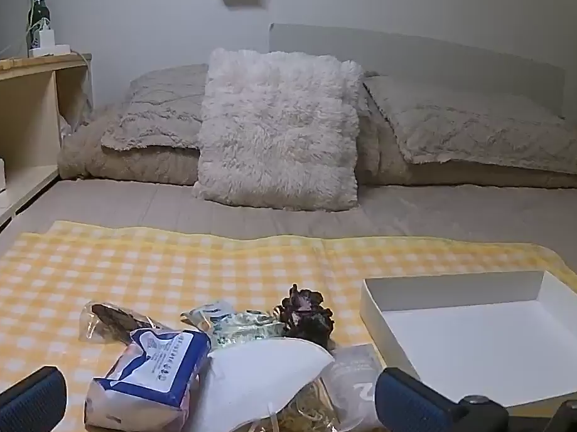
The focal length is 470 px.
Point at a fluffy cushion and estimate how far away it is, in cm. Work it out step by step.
Position in the image: (279, 131)
Edges: (201, 126), (357, 133)
Span in the image = √((357 − 201)² + (133 − 126)²) = 156 px
Real span ≈ 34.8 cm
Depth = focal length × real span / span in the image = 470 × 34.8 / 156 = 104.8 cm
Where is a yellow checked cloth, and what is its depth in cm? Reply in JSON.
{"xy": [14, 323], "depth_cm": 52.9}
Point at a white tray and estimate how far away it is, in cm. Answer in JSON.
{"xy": [512, 337], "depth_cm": 52.8}
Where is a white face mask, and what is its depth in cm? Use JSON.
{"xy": [251, 380], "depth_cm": 41.4}
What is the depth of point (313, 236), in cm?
84.9
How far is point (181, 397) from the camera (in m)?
0.36
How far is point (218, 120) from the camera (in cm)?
100.9
